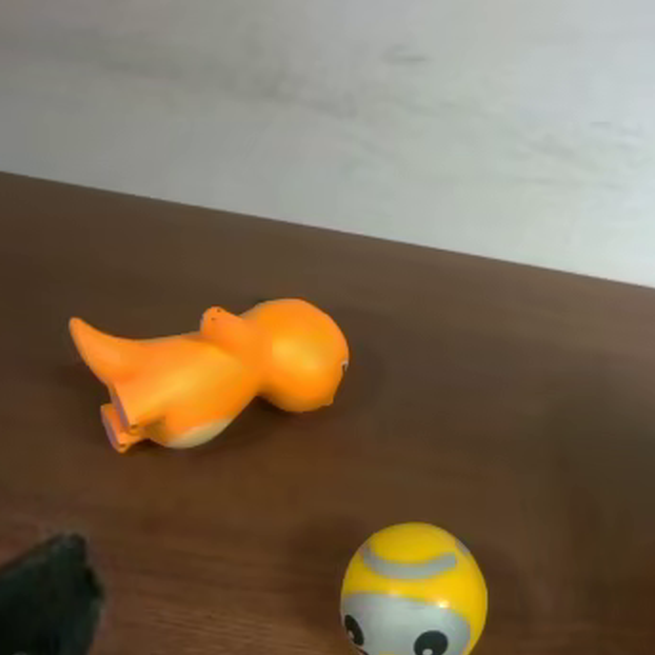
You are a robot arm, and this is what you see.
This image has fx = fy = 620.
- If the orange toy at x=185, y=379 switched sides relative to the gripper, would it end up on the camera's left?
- No.
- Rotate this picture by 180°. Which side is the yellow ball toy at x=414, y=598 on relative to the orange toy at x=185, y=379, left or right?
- Left.
